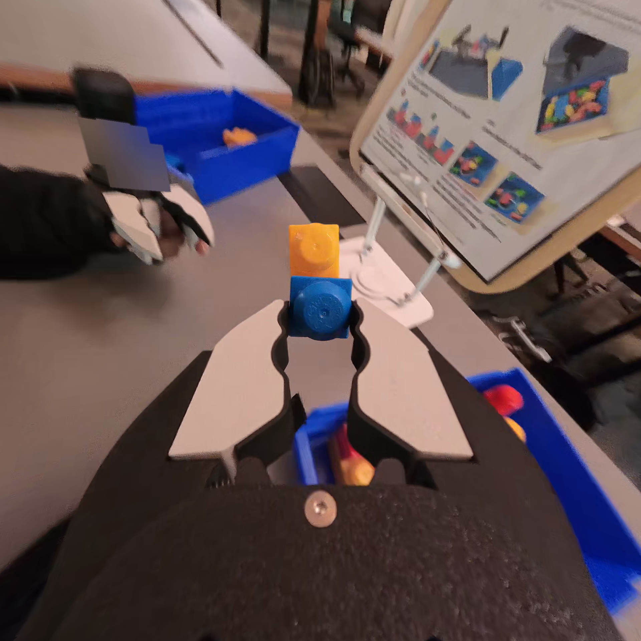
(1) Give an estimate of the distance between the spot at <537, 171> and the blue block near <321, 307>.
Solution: 29.9 cm.
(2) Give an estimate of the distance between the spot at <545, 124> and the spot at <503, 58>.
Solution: 9.0 cm.
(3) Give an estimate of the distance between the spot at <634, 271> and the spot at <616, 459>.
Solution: 88.8 cm.
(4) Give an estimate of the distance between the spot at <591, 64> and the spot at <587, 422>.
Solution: 160.5 cm.
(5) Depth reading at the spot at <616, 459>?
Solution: 127.4 cm.
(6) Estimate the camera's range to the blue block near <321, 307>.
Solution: 11.7 cm.
